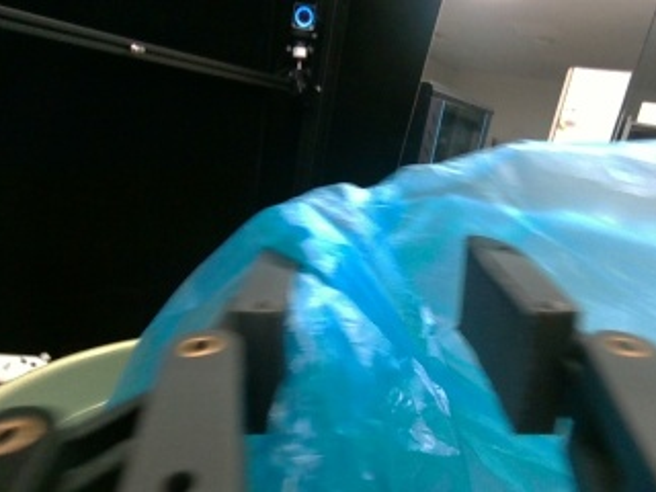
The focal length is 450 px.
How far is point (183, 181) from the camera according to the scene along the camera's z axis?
1.310 meters

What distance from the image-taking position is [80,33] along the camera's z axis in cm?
96.2

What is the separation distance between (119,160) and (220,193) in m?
0.326

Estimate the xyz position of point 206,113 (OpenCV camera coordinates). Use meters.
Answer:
(-0.347, -0.379, 1.291)

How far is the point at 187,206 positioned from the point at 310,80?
0.571 metres

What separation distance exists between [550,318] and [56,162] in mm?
1207

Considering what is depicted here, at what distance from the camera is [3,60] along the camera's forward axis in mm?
926

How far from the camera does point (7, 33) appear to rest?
35.95 inches

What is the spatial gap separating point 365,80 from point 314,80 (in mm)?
170

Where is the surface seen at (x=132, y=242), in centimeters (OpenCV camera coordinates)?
(-53.6, -0.9, 125.0)

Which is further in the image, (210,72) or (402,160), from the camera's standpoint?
(402,160)

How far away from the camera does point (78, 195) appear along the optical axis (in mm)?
1116

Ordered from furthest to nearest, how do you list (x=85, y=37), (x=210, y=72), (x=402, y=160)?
1. (x=402, y=160)
2. (x=210, y=72)
3. (x=85, y=37)

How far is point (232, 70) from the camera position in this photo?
126.2cm

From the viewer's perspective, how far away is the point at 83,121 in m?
1.068

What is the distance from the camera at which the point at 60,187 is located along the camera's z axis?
108.2 centimetres

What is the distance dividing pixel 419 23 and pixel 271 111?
528mm

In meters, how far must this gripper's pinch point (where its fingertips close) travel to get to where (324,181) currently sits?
1.519

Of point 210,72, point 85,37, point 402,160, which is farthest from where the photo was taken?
point 402,160

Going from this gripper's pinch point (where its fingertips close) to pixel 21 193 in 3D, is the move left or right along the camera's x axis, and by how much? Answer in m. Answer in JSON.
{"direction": "left", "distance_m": 0.703}

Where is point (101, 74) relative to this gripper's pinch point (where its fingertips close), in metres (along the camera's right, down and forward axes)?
(-0.541, -0.406, 0.947)

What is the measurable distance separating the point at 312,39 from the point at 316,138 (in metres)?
0.311

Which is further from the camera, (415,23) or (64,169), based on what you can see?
(415,23)

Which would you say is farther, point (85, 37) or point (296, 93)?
point (296, 93)

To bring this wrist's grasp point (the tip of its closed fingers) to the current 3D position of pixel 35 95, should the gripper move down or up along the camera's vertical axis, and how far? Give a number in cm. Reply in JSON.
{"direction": "up", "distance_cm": 33.2}

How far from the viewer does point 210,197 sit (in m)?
1.393

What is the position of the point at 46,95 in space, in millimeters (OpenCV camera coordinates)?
(-614, -330, 997)
